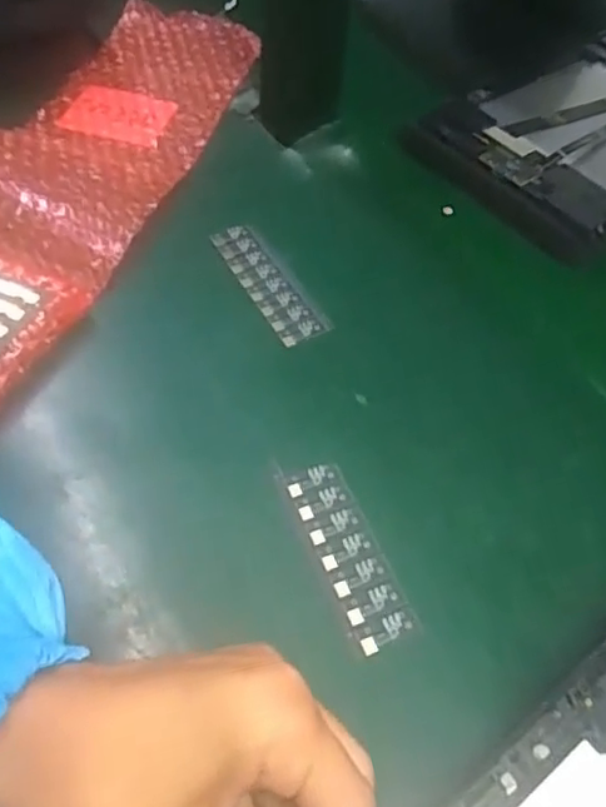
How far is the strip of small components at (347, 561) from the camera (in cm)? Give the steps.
Edges: (303, 469), (390, 644)
Real size ≈ 8.3 cm
Size in pixels = √((390 - 303)² + (644 - 469)²) = 195 px
Focal length ≈ 740 px
Depth = focal length · real size / size in pixels = 740 · 8.3 / 195 = 31.5 cm
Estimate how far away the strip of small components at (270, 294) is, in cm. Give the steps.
Edges: (229, 227), (310, 339)
Real size ≈ 7.8 cm
Size in pixels = √((310 - 229)² + (339 - 227)²) = 138 px
Depth = focal length · real size / size in pixels = 740 · 7.8 / 138 = 41.8 cm
